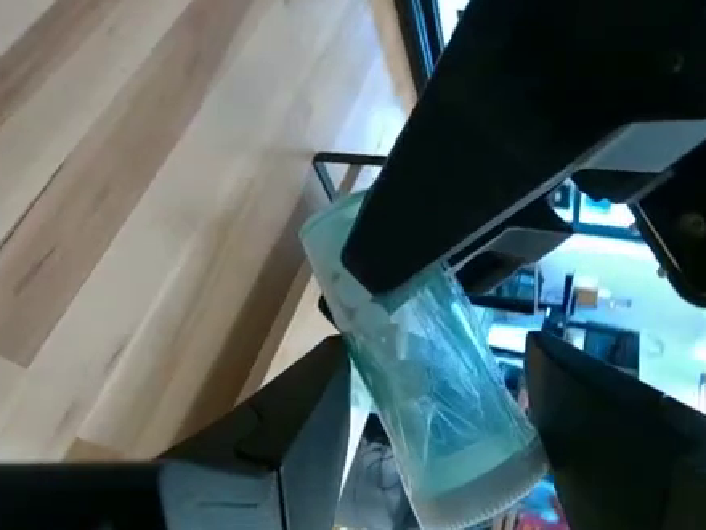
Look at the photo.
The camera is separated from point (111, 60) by 259 millimeters.
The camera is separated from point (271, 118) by 381 millimeters.
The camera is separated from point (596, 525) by 74 millimeters.
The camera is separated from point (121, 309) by 285 millimeters.
